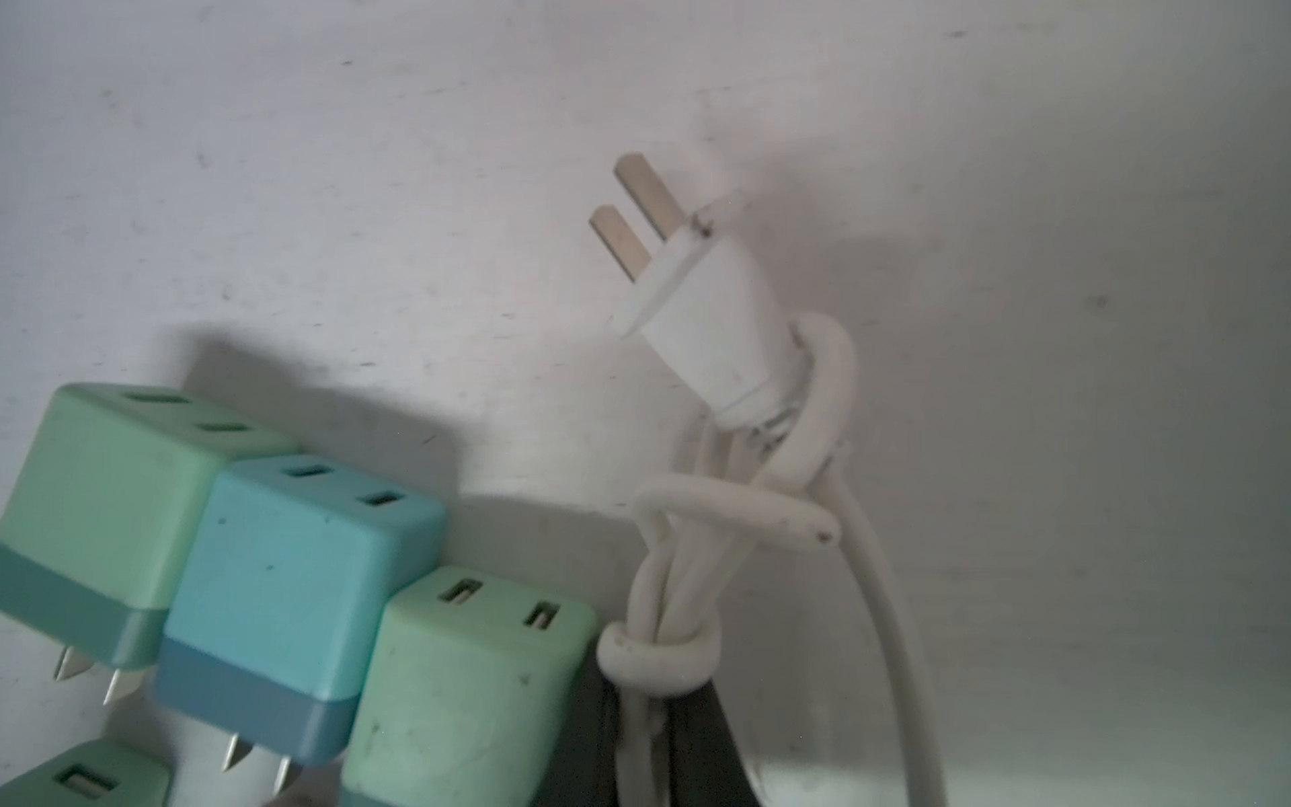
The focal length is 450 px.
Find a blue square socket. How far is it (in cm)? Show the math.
Position in the image: (316, 536)
Endpoints: (188, 561), (375, 635)
Span in pixels = √((375 − 188)² + (635 − 561)²) = 201 px
Actual span ≈ 4.1 cm
Depth = focal length × actual span ÷ span in pixels = 450 × 4.1 ÷ 201 = 9.2 cm
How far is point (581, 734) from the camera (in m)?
0.067
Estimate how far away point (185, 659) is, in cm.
9.0
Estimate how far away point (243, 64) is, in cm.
11.6
